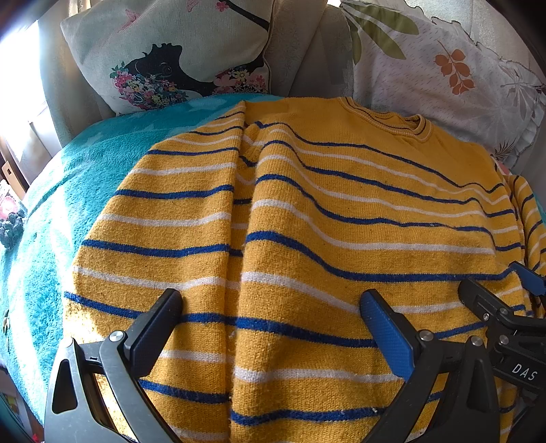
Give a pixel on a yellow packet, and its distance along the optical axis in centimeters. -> not in the image
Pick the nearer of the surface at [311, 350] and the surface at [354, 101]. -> the surface at [311, 350]
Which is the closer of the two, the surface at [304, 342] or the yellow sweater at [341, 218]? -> the surface at [304, 342]
